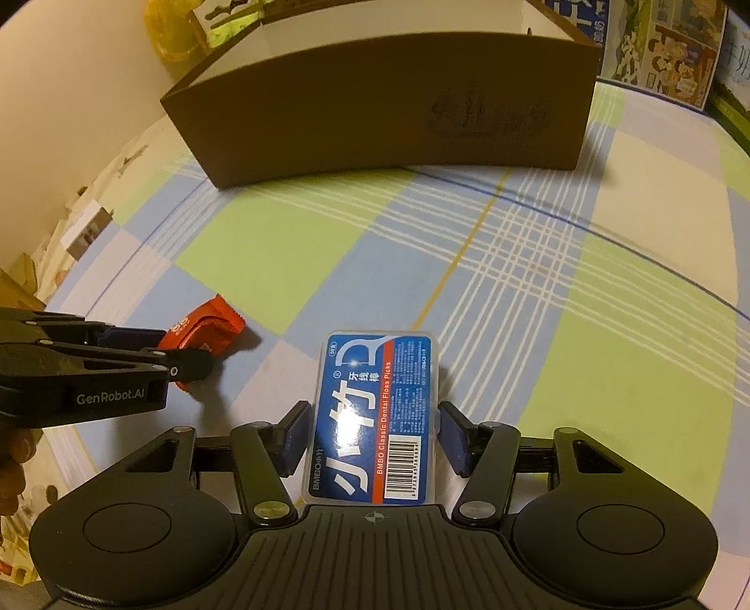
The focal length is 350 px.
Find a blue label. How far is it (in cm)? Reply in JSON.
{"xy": [371, 447], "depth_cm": 12.4}
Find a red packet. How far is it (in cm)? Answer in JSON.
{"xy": [214, 324], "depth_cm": 20.1}
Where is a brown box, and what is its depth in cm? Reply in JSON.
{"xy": [371, 83], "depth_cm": 20.5}
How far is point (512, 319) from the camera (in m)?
0.197
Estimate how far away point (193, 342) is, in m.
0.196
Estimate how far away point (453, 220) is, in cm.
24.2
